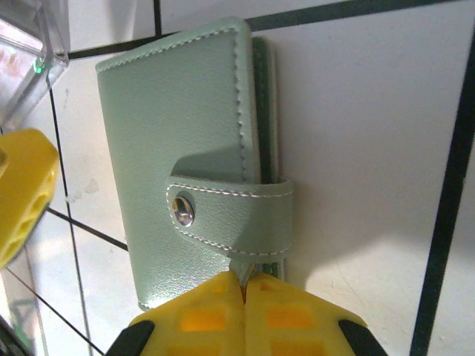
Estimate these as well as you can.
1. Judging by the image, how wide do you think the strap at (241, 220) is?
a. 1.9 in b. 0.8 in
b
2. Please compute the straight-line distance between the strap at (241, 220) and the card holder at (190, 120).
a. 1.3 in b. 0.7 in
a
